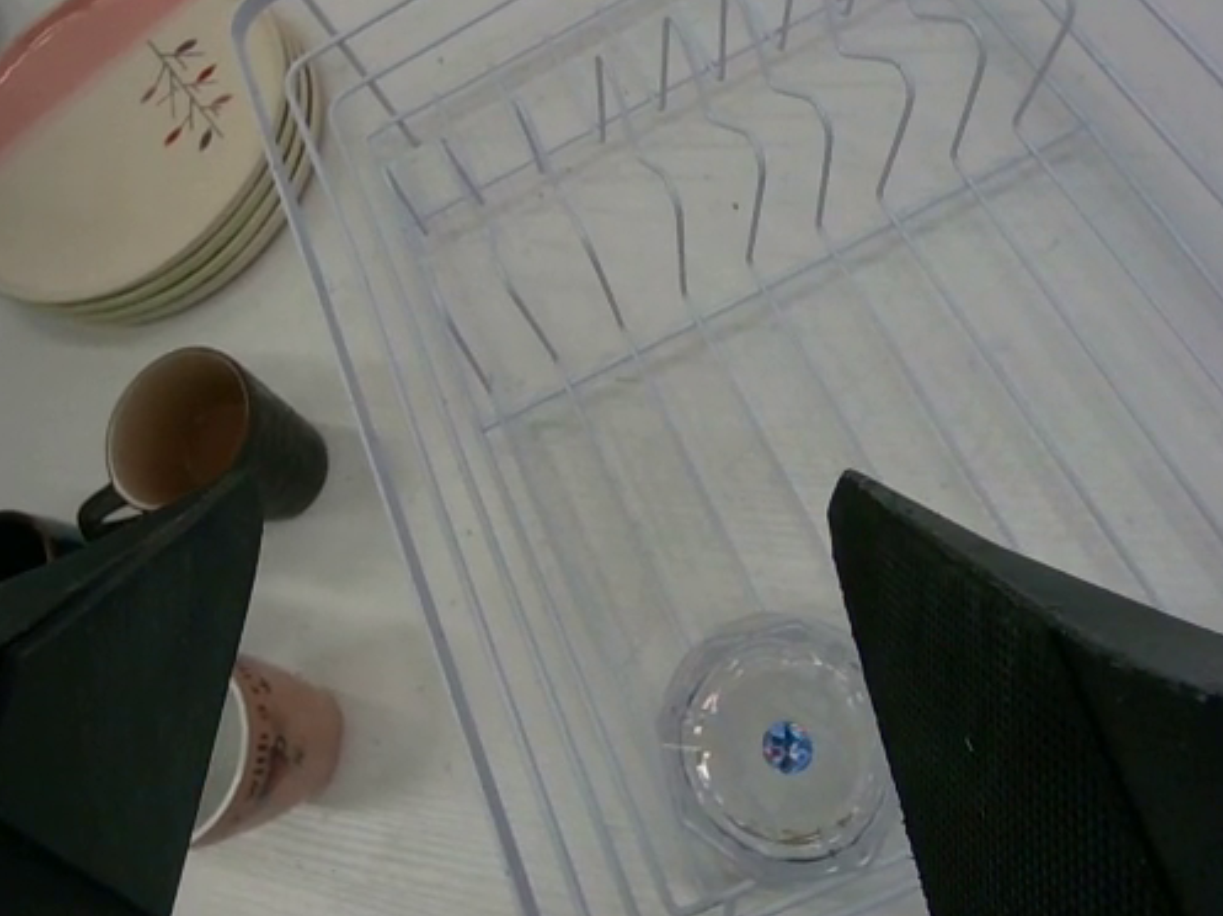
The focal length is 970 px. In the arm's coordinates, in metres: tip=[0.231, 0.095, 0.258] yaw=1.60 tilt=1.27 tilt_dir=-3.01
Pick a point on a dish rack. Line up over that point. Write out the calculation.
Dish rack: pixel (754, 178)
Where the gripper would land: (742, 622)
Gap right in the picture: about 0.020 m
Gap up in the picture: about 0.191 m
Picture right, in the arm's axes = (cos(yaw), sin(yaw)) = (cos(1.60), sin(1.60)) = (-0.029, 1.000)
Picture up, in the arm's axes = (-sin(yaw), cos(yaw)) = (-1.000, -0.029)
Move = gap right * picture right + gap up * picture up = 0.020 * (-0.029, 1.000) + 0.191 * (-1.000, -0.029) = (-0.192, 0.014) m
Target = tip + move = (0.231, 0.095) + (-0.192, 0.014) = (0.039, 0.109) m
Distance to move = sqrt((-0.192)^2 + 0.014^2) = 0.193 m
Already lined up (within 0.02 m)? 0.193 >= 0.02, so no
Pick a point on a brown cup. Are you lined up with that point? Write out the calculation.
Brown cup: pixel (195, 417)
Where the gripper would land: (742, 622)
Gap right in the picture: about -0.223 m
Gap up in the picture: about 0.090 m
Picture right, in the arm's axes = (cos(yaw), sin(yaw)) = (cos(1.60), sin(1.60)) = (-0.029, 1.000)
Picture up, in the arm's axes = (-sin(yaw), cos(yaw)) = (-1.000, -0.029)
Move = gap right * picture right + gap up * picture up = -0.223 * (-0.029, 1.000) + 0.090 * (-1.000, -0.029) = (-0.084, -0.226) m
Target = tip + move = (0.231, 0.095) + (-0.084, -0.226) = (0.147, -0.131) m
Distance to move = sqrt((-0.084)^2 + (-0.226)^2) = 0.241 m
Lined up (within 0.02 m)? 0.241 >= 0.02, so no
